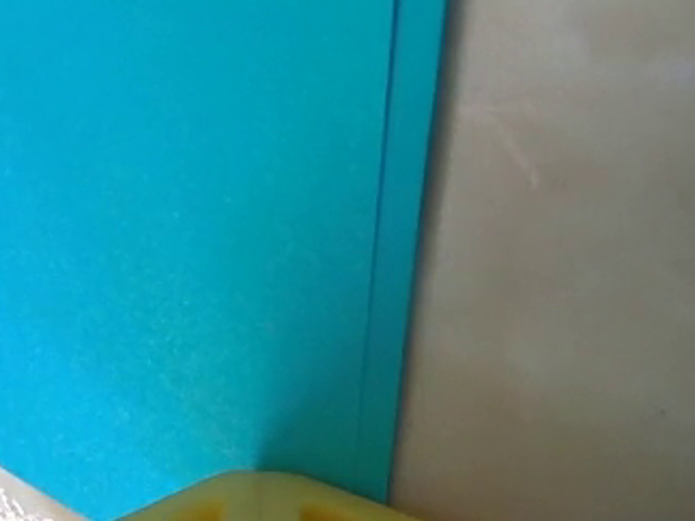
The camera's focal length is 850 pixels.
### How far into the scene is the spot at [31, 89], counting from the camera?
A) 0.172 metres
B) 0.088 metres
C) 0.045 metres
B

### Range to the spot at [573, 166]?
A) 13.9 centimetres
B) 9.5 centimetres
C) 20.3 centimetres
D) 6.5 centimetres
D

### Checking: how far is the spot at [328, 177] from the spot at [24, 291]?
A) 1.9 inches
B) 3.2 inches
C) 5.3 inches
A

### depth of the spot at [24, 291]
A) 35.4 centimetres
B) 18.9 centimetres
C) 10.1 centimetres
C

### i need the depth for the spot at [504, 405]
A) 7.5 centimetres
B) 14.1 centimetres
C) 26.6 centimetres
A

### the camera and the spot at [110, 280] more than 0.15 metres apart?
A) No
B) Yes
A

